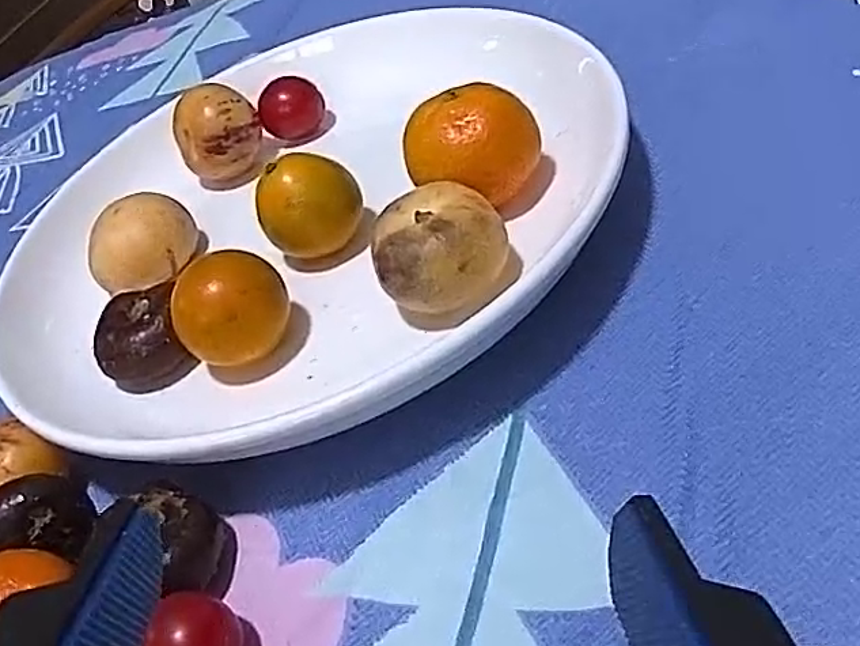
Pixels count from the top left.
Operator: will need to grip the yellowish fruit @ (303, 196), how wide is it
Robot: Something like 1.5 in.
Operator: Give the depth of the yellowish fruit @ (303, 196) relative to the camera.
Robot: It's roughly 11.4 in from the lens.
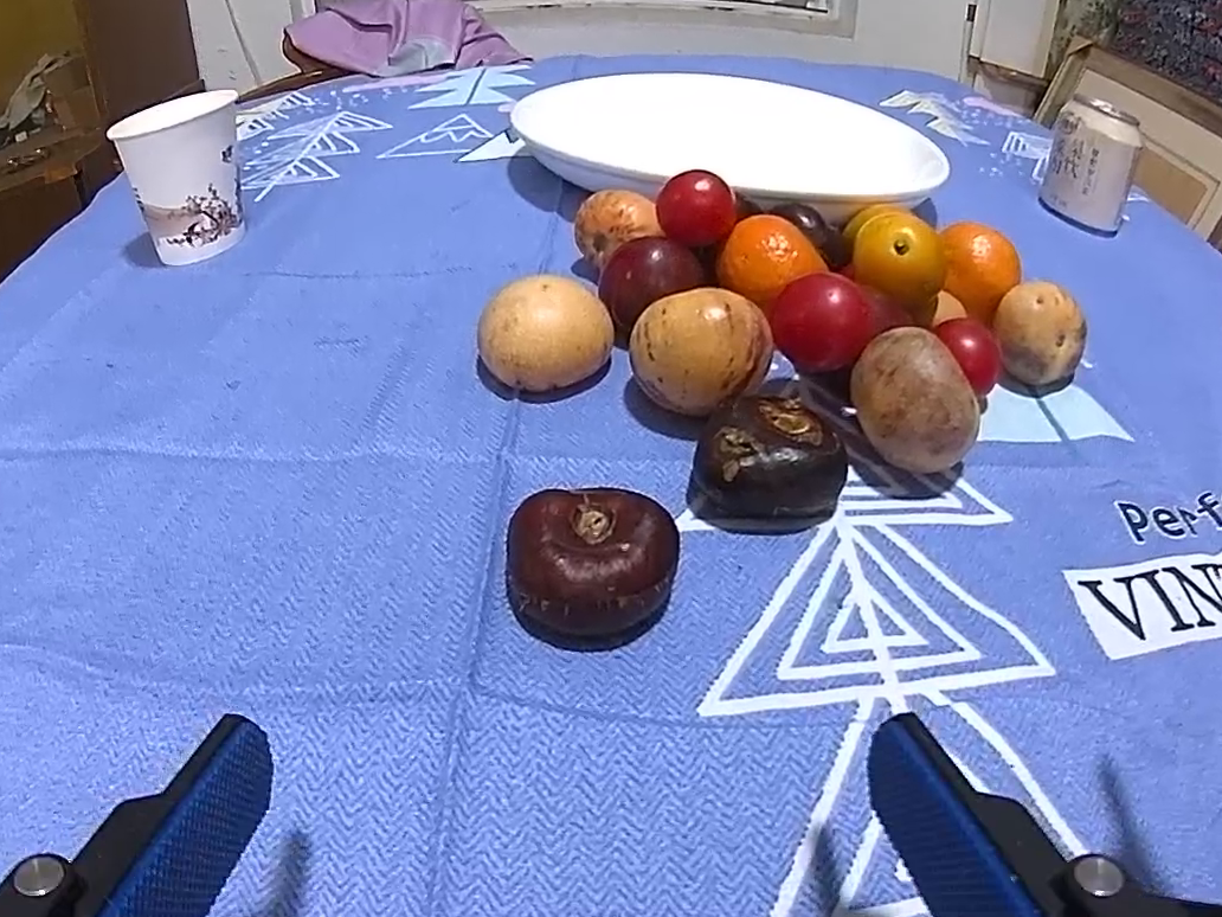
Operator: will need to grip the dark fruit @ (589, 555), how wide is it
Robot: Something like 1.6 in.
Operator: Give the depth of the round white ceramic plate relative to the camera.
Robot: It's roughly 16.8 in from the lens.
